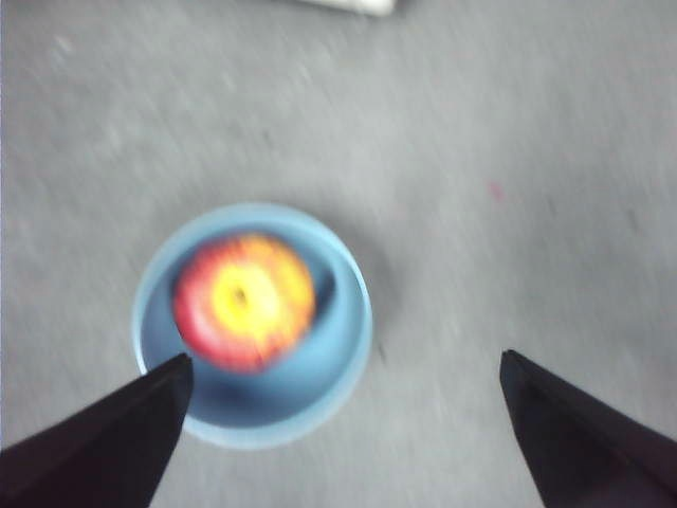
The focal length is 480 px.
### Give the lateral move that would center the gripper on the blue bowl at 318,397.
left by 1.5 cm

### Looking at the gripper, is the apple at 244,302 off to its left or its right?
left

### Measure how far the blue bowl at 318,397 sits above or below the gripper's centerline in the wrist view.
down by 8.6 cm

### how much further forward from the fingertips to the blue bowl at 318,397
around 9.8 cm

### In this picture, how far from the camera is the apple at 244,302?
around 23.6 cm

